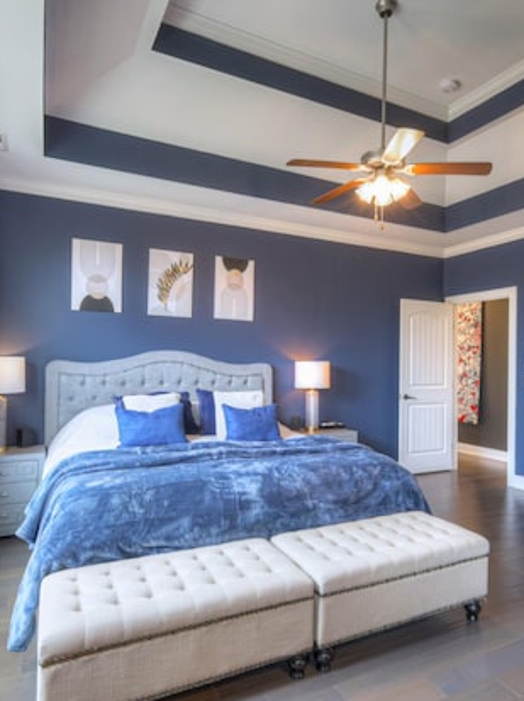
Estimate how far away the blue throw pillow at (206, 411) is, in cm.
416.8
